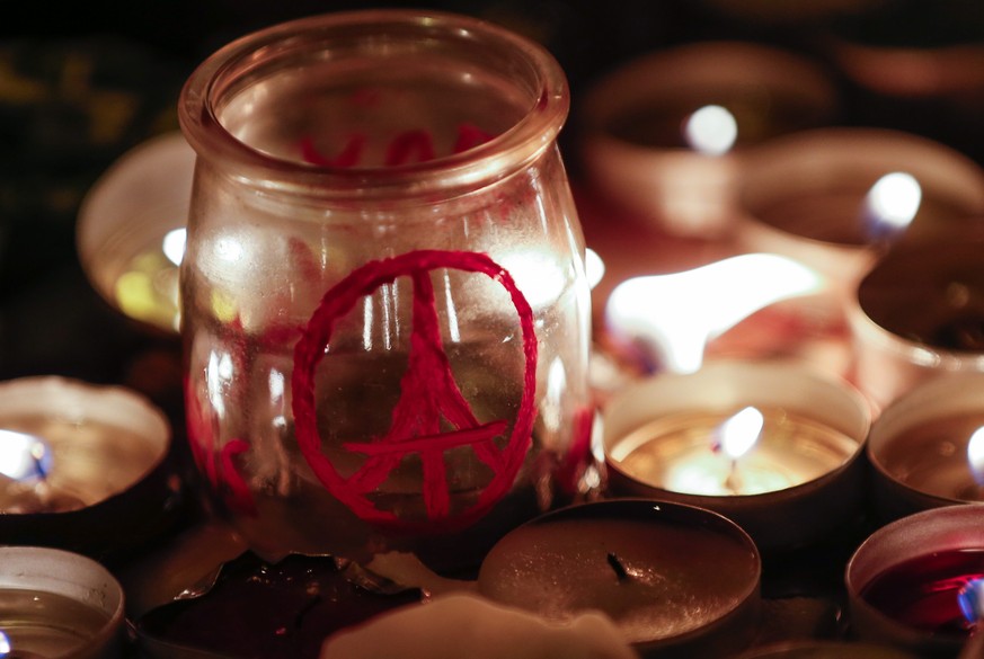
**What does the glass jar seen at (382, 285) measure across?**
5.6 cm

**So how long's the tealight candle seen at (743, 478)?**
4.0 cm

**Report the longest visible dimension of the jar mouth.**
5.8 cm

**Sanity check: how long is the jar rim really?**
5.3 cm

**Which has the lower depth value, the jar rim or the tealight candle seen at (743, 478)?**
The jar rim

